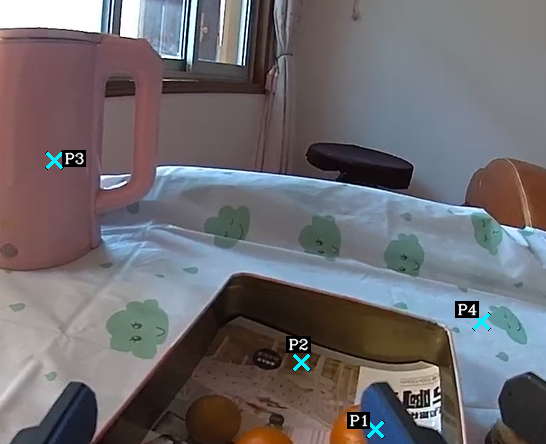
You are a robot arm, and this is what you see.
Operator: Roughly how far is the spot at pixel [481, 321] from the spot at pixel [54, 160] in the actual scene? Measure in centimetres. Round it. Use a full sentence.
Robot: As the crow flies, the spot at pixel [481, 321] to the spot at pixel [54, 160] is 42 cm.
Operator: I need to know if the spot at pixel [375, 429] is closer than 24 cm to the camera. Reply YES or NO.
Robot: YES
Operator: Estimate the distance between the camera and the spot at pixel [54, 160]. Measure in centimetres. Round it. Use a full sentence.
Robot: The spot at pixel [54, 160] is at a depth of 31 cm.
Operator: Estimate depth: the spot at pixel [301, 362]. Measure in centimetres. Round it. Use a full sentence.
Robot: Measured from the camera, the spot at pixel [301, 362] is 25 cm away.
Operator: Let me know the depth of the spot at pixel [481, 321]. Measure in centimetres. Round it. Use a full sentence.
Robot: Measured from the camera, the spot at pixel [481, 321] is 34 cm away.
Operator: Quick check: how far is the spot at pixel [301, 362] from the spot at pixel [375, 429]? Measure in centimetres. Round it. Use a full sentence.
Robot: The spot at pixel [301, 362] and the spot at pixel [375, 429] sit about 16 cm from each other.
